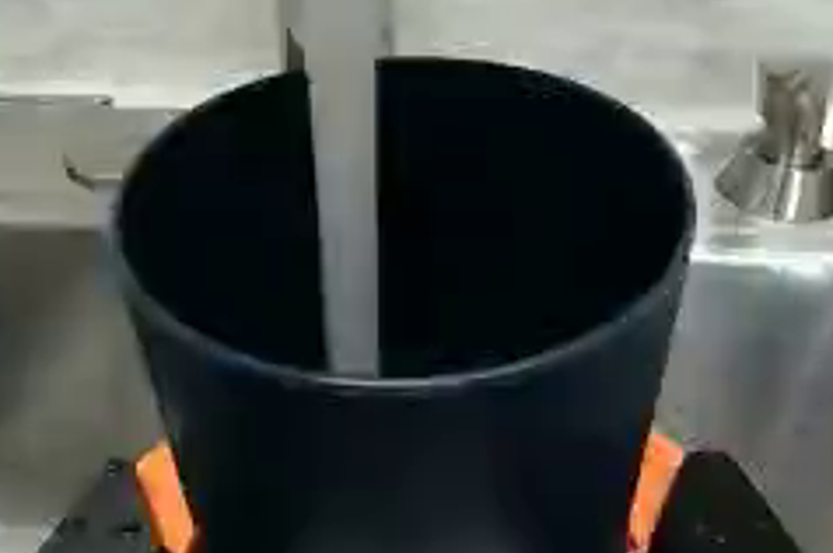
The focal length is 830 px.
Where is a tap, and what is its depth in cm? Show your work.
Pixel: (782, 176)
Opposite edges: (775, 219), (803, 61)
Size in the image = √((803 - 775)² + (219 - 61)²) = 160 px
Real size ≈ 6.4 cm
Depth = focal length × real size / size in the image = 830 × 6.4 / 160 = 33.2 cm
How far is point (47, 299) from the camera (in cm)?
36.5
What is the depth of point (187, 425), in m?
0.10
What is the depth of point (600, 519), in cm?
10.1
